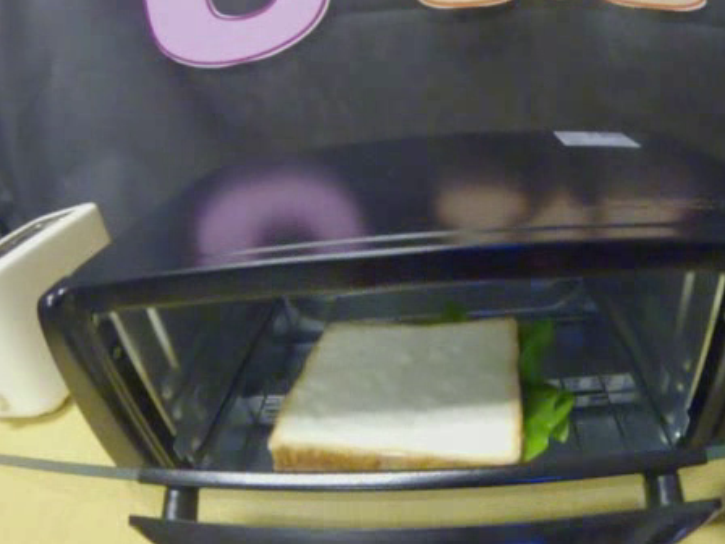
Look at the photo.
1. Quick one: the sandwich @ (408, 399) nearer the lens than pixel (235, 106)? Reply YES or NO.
YES
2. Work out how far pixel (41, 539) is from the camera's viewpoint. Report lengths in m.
Roughly 0.273 m
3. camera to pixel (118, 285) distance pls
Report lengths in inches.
Roughly 7.1 in
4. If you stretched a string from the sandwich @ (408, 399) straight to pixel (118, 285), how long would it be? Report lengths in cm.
Roughly 12.6 cm
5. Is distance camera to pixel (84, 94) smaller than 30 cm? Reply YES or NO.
NO
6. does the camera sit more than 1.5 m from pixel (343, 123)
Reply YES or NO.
NO
